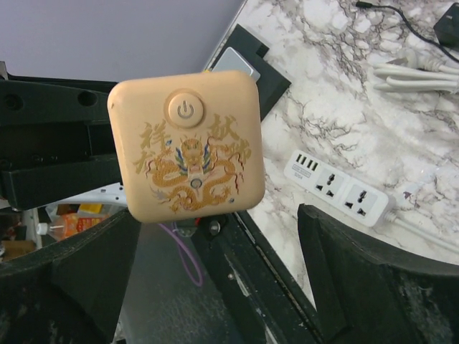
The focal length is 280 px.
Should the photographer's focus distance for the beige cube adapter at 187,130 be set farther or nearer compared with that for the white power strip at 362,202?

nearer

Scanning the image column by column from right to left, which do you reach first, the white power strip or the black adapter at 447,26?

the black adapter

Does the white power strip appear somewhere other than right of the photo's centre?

no

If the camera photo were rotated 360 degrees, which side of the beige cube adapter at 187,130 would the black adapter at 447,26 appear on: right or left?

right

